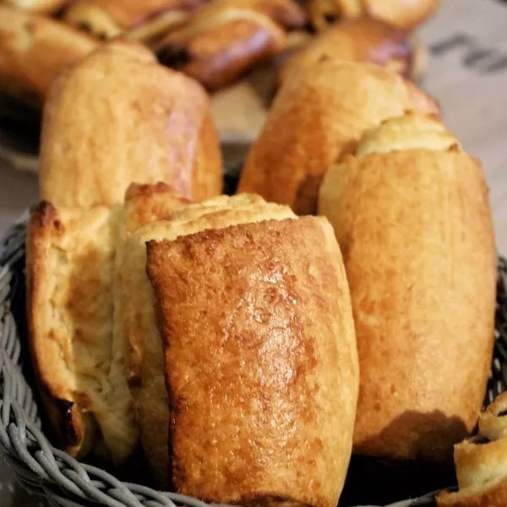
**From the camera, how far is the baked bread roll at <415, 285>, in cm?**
30.6 cm.

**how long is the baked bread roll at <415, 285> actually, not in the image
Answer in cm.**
10.5 cm.

